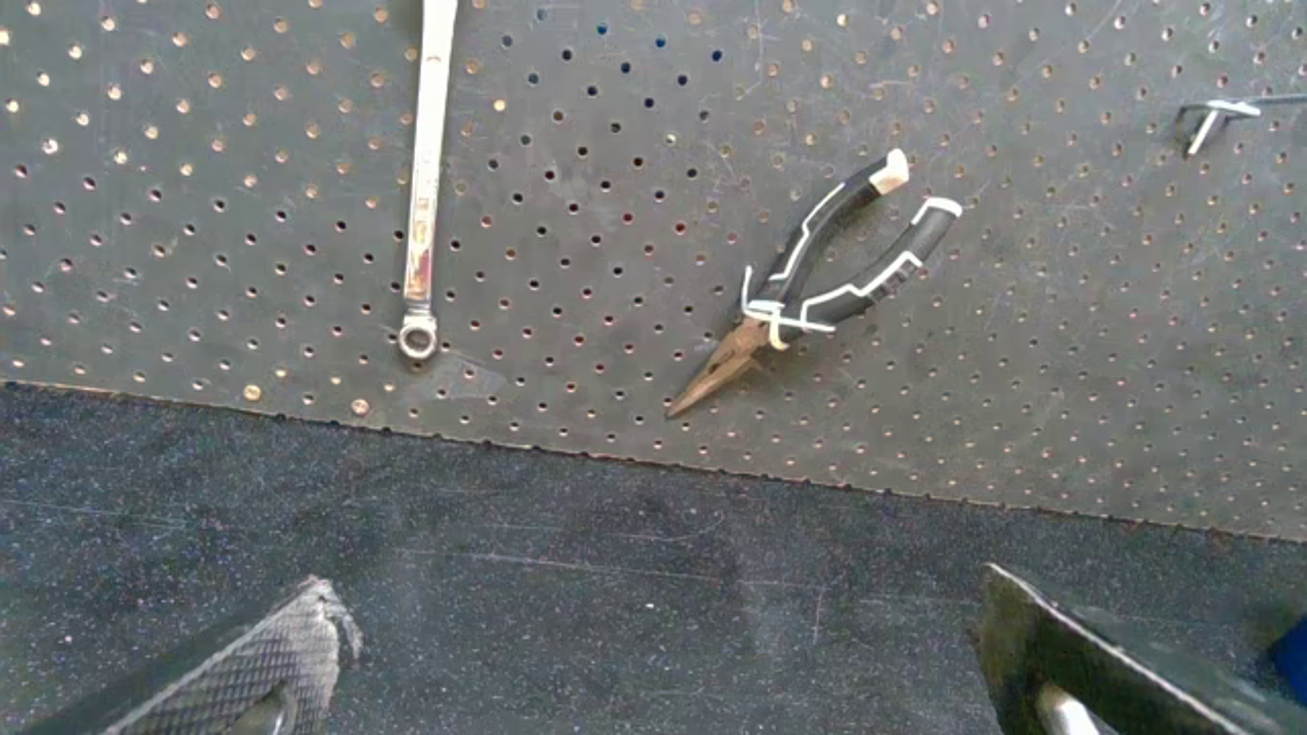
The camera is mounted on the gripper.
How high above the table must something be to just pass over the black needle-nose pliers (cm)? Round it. ~17 centimeters
